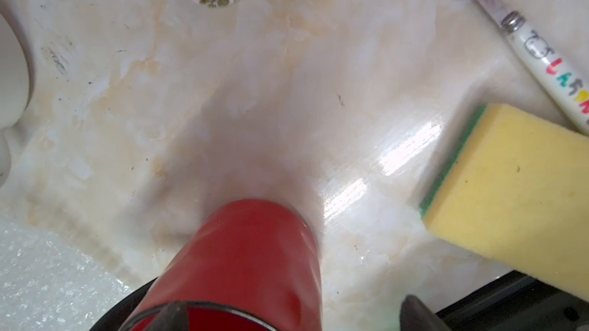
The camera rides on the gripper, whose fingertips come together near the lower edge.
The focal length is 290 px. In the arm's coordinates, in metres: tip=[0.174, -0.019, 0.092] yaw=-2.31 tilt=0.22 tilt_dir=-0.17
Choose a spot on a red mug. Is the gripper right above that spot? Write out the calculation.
Red mug: at (249, 261)
Going straight down, the gripper lands at: (314, 199)
Offset right in the image ≈ -0.026 m
Offset up in the image ≈ -0.004 m
Image right, in the arm's axes = (cos(yaw), sin(yaw)) = (cos(-2.31), sin(-2.31)) = (-0.674, -0.739)
Image up, in the arm's axes = (-sin(yaw), cos(yaw)) = (0.739, -0.674)
Move = offset right × image right + offset up × image up = -0.026 × (-0.674, -0.739) + (-0.004) × (0.739, -0.674) = (0.015, 0.022) m
Target = tip + move = (0.174, -0.019) + (0.015, 0.022) = (0.189, 0.003) m
Length of the move = √(0.015² + 0.022²) = 0.027 m
Lined up (within 0.02 m)? 0.027 ≥ 0.02, so no
